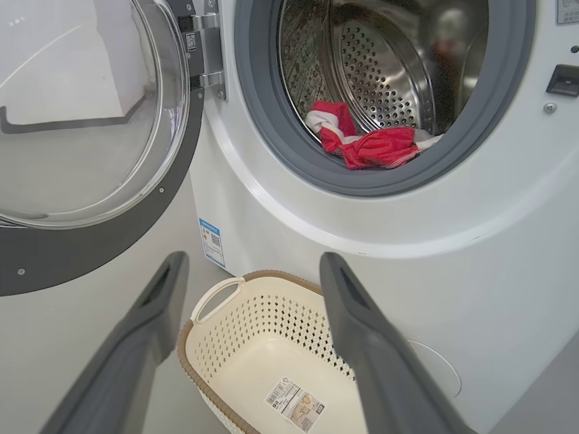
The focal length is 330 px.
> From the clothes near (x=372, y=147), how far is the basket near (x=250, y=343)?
38.2 cm.
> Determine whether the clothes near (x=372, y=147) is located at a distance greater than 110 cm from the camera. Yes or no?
No.
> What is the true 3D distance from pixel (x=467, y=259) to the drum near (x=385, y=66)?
46.6 cm.
